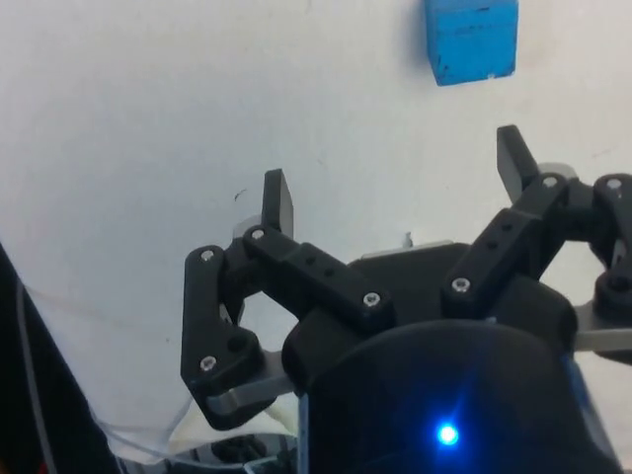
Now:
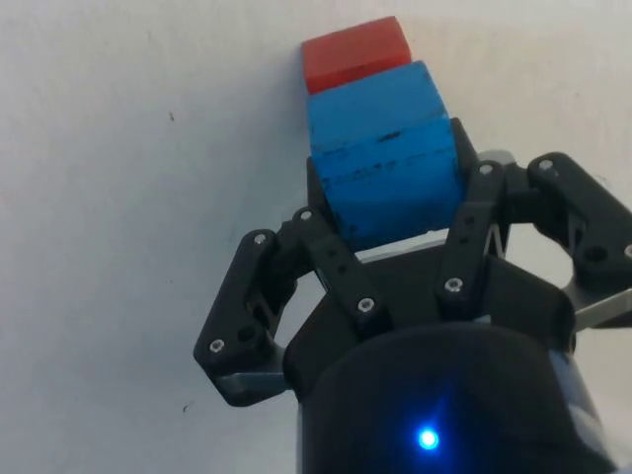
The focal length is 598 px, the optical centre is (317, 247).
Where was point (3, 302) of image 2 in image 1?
[92, 56]
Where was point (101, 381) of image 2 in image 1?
[167, 158]
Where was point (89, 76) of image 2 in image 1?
out of view
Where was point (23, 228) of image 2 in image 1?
out of view
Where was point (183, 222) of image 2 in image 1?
out of view
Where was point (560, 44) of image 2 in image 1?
out of view
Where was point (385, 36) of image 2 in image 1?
out of view
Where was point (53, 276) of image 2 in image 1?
[142, 32]
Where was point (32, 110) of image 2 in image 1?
out of view
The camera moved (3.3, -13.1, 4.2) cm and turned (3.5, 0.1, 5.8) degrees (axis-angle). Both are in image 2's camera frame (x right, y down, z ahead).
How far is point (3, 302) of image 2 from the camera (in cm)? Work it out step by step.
Match in image 1: (92, 56)
Lens distortion: small
With the camera's turn undone = (92, 56) rotated by (-3.5, -0.1, -5.8) degrees = (78, 119)
Parallax in y = 119 - 302 = -183 px
Pixels from centre = 119 - 247 = -128 px
Depth = (focal length · move down - pixels from centre · move ahead) / parallax = (598 · (-13.1) - (-128) · 4.2) / (-183) = (-7833.8 - (-537.6)) / (-183) = -7296.2 / (-183) = 39.9 cm
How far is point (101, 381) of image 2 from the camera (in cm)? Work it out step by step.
Match in image 1: (167, 158)
Lens distortion: small
With the camera's turn undone = (167, 158) rotated by (-3.5, -0.1, -5.8) degrees = (161, 210)
Parallax in y = 210 - 381 = -171 px
Pixels from centre = 210 - 247 = -37 px
Depth = (focal length · move down - pixels from centre · move ahead) / parallax = (598 · (-13.1) - (-37) · 4.2) / (-171) = (-7833.8 - (-155.4)) / (-171) = -7678.4 / (-171) = 44.9 cm
